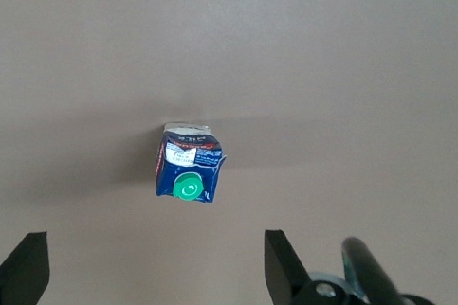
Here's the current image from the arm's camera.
Query: How wide is the green cap where the fingers would close on it? In cm, please. Answer in JSON.
Result: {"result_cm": 3.3}
Query: Say the depth of the green cap. In cm, please. Answer in JSON.
Result: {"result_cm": 41.2}
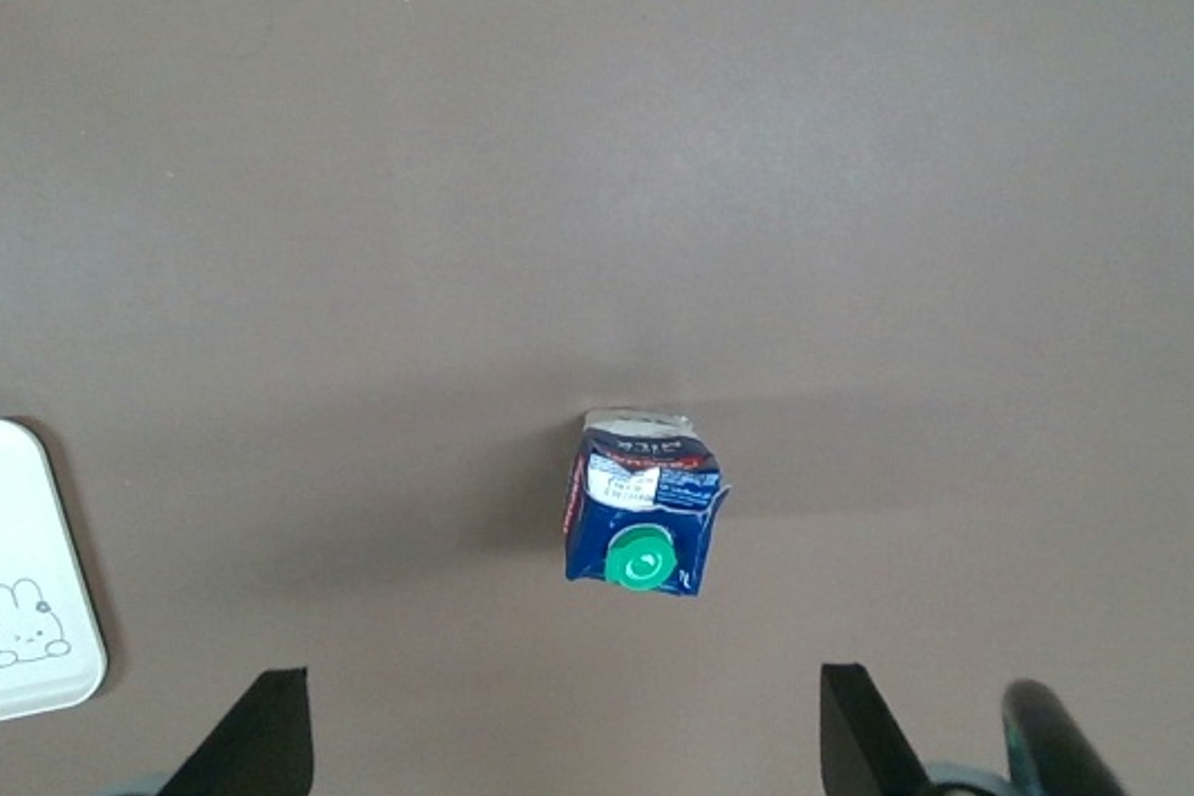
Query: Say the depth of the green cap. In cm, please. Answer in JSON.
Result: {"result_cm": 41.3}
